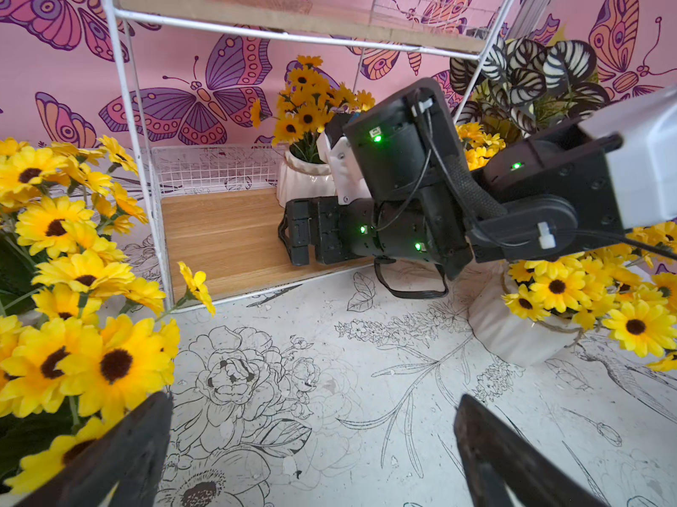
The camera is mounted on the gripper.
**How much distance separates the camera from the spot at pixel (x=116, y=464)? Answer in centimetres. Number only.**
6.3

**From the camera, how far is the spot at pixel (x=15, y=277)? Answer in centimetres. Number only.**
18.1

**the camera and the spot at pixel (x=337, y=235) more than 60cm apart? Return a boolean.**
false

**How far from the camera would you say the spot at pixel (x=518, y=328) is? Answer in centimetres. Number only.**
31.2

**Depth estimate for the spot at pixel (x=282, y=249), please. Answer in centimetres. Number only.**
37.0

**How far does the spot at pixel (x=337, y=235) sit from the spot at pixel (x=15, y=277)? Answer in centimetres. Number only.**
25.5

